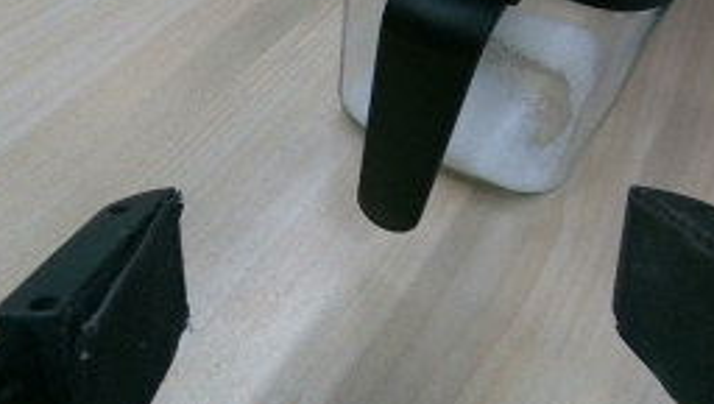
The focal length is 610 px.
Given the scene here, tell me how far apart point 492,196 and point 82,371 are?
12.9 centimetres

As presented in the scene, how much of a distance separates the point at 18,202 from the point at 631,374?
162 mm

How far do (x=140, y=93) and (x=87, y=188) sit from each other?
0.121 feet

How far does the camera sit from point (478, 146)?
160 mm

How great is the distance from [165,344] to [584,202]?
0.127 metres

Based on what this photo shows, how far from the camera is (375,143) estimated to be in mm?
126

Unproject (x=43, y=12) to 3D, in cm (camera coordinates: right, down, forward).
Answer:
(-10.8, -6.5, 20.4)

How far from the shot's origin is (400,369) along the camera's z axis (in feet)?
0.470

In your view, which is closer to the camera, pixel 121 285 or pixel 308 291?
pixel 121 285

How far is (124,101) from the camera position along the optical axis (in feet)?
0.602

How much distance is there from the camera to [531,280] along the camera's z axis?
0.520ft

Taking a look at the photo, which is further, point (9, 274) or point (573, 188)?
point (573, 188)

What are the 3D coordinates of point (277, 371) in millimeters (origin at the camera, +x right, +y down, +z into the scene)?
(-18, 39, 141)

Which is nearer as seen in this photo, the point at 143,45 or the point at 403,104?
the point at 403,104

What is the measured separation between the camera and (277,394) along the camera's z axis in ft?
0.453

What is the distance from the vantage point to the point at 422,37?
0.105m

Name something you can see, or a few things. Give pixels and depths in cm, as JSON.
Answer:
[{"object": "jar", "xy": [517, 54], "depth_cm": 13.6}]

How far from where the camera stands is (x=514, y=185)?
0.168 m
